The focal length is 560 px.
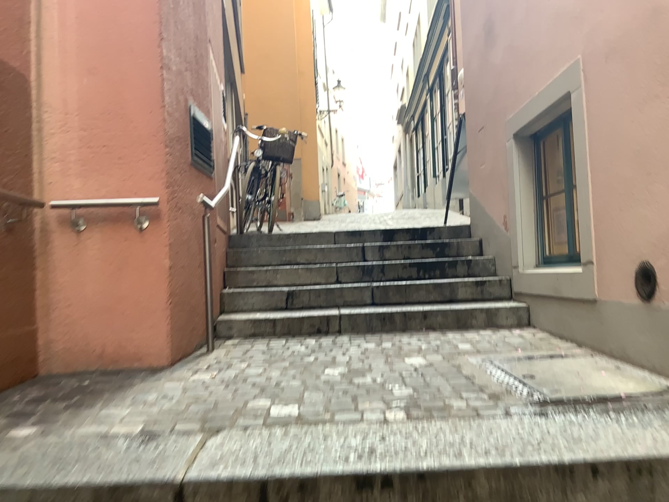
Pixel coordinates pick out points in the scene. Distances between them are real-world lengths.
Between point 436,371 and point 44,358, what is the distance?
1882 millimetres

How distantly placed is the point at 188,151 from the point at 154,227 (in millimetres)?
654

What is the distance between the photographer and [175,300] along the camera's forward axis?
116 inches

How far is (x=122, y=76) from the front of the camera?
284 centimetres

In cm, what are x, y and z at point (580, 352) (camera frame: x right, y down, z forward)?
(124, 50, 277)

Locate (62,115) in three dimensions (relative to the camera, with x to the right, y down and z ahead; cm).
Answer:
(-134, -68, 280)

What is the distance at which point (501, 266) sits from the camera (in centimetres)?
415

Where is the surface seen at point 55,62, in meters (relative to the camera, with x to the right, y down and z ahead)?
(-1.38, -0.95, 2.81)

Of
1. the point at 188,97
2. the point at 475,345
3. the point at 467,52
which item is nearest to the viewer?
the point at 475,345

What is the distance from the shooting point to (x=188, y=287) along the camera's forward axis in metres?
3.12

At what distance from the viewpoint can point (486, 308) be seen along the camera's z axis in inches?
146

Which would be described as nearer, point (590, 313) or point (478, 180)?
point (590, 313)

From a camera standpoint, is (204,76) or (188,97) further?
(204,76)

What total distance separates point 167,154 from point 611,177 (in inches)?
85.3

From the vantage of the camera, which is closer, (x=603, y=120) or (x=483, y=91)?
(x=603, y=120)

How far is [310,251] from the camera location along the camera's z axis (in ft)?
15.6

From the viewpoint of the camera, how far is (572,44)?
2.89 metres

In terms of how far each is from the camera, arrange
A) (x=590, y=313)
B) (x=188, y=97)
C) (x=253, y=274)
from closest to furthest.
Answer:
(x=590, y=313) < (x=188, y=97) < (x=253, y=274)

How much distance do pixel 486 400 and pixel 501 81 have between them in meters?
2.76

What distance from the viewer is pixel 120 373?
2.67 m

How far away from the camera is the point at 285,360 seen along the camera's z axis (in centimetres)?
284

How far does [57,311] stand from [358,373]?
1510mm

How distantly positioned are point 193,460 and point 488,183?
346 cm
